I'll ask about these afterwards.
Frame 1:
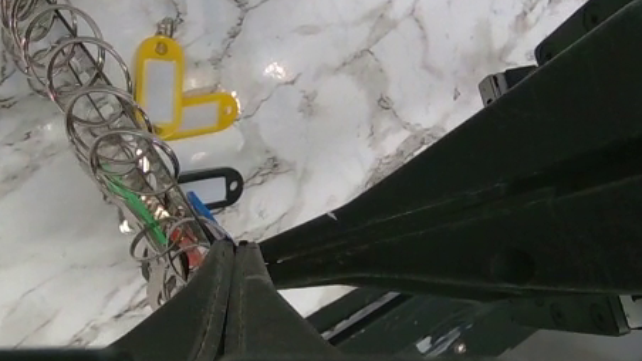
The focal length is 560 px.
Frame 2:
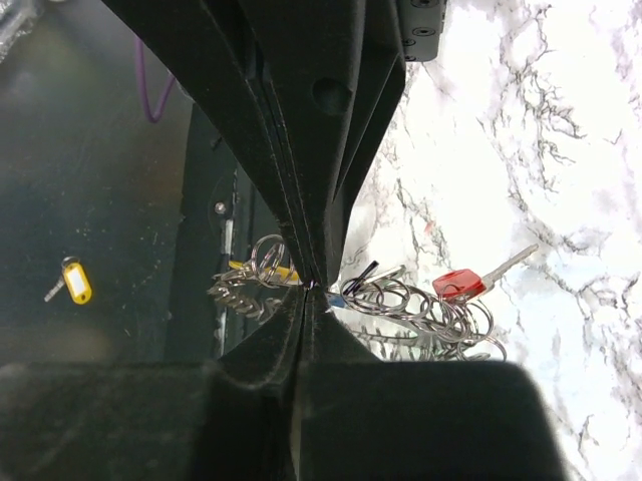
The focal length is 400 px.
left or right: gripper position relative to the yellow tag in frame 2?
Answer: right
